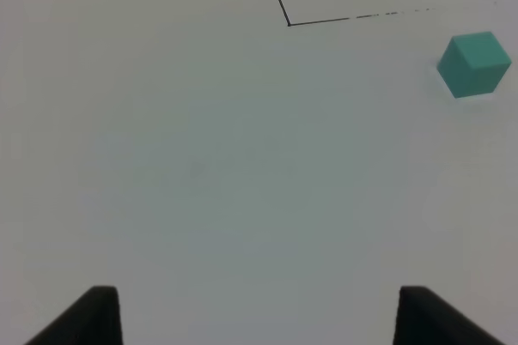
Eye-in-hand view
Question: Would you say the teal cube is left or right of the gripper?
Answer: Going by the photo, right.

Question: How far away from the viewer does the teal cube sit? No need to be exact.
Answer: Maybe 18 in.

